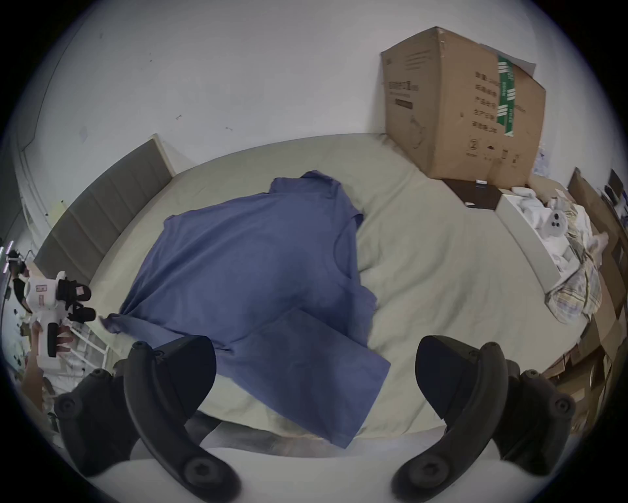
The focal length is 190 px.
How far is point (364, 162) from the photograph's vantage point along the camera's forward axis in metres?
0.594

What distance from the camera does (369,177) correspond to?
0.513 m

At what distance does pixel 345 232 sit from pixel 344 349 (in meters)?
0.219

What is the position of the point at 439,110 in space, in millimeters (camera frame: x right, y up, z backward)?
(347, 389, -334)

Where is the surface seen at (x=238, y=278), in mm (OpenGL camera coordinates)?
(-141, -50, -330)

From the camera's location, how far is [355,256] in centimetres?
31.2

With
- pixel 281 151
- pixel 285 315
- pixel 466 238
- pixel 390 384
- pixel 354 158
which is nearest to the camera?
pixel 390 384

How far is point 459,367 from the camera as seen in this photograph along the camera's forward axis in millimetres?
46

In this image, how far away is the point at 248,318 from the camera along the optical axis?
0.896 feet

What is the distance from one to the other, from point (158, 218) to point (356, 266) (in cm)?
81.1

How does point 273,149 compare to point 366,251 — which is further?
point 273,149

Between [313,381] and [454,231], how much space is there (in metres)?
0.394

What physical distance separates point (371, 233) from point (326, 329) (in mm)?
215

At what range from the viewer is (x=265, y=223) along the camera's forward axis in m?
0.417

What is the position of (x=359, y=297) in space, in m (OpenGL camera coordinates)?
(0.067, -0.067, -0.264)

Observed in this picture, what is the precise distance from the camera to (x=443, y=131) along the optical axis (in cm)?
37.4

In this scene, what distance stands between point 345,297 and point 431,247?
0.200 metres

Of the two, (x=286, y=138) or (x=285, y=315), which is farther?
(x=286, y=138)

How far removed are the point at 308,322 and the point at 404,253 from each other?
21.0 cm

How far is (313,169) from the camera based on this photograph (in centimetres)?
60.1

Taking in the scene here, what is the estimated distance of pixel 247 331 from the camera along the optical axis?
258 mm

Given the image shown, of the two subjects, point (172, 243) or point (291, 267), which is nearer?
point (291, 267)

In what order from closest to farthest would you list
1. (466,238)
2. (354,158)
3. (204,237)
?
(466,238) → (204,237) → (354,158)
